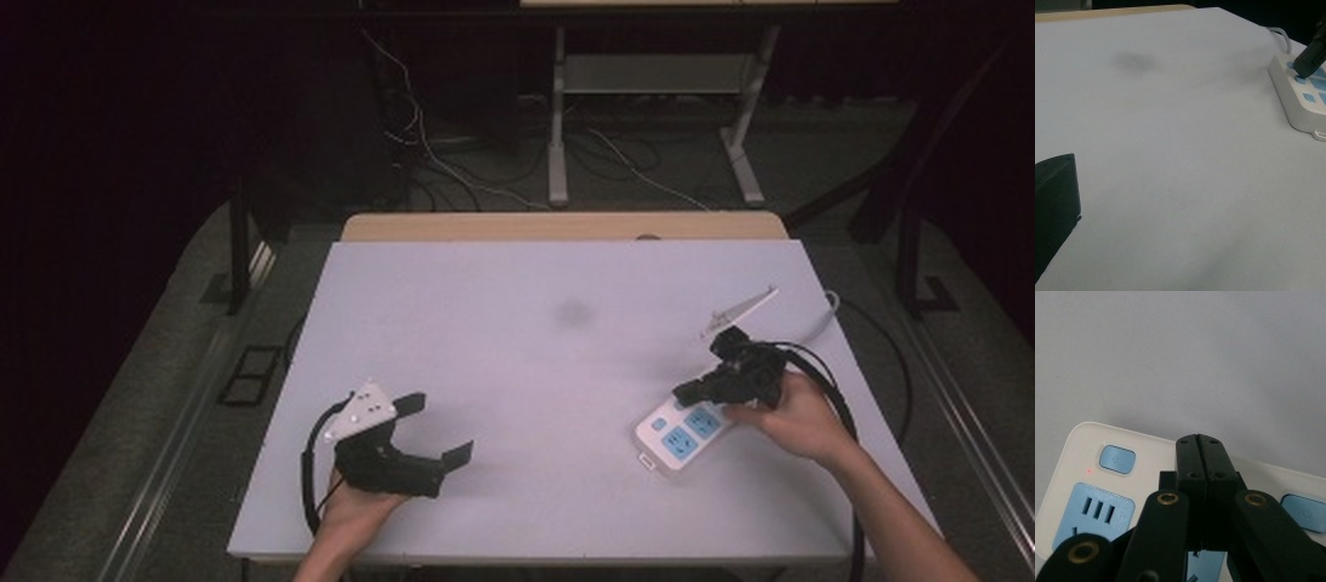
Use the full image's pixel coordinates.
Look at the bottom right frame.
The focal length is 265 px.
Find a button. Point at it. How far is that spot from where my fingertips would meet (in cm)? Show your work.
Where the fingertips would meet: at (1190, 451), depth ≈ 11.2 cm
Button: at (1116, 458), depth ≈ 12.7 cm
Ahead = object depth - fingertip depth = 12.7 - 11.2 = 1.5 cm
Right of the fingertips ≈ -3.4 cm
Down from the fingertips ≈ 0.4 cm
Distance = sqrt(ahead^2 + right^2 + down^2) = sqrt(1.5^2 + (-3.4)^2 + 0.4^2) = 3.7 cm
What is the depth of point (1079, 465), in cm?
13.2
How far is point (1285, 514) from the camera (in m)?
0.063
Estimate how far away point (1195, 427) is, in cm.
15.1
